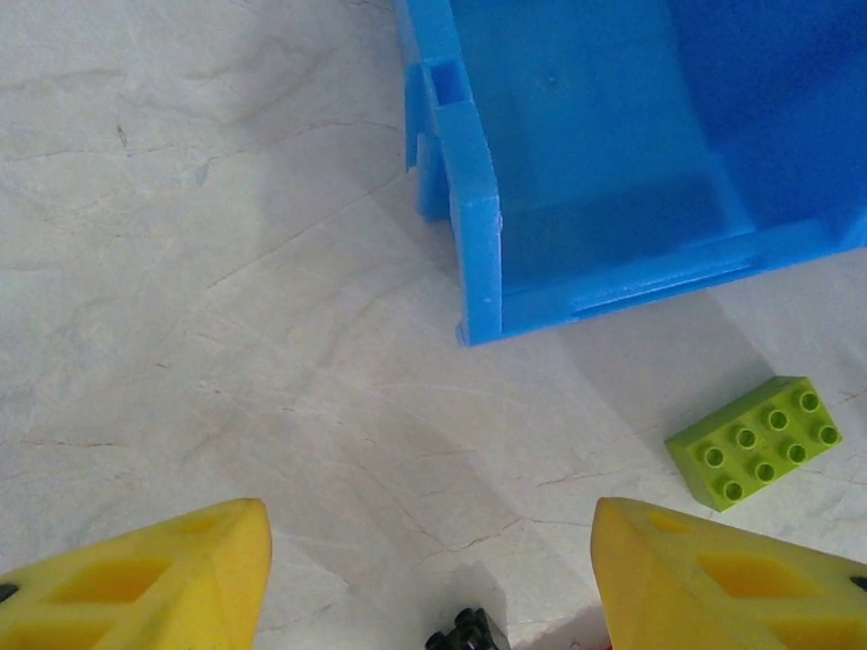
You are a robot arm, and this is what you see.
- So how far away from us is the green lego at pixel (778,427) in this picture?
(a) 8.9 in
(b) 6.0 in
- (a) 8.9 in
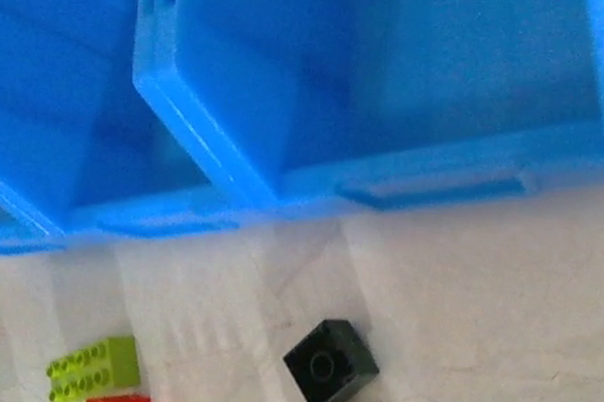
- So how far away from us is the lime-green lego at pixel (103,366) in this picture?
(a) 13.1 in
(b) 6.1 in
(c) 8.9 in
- (a) 13.1 in
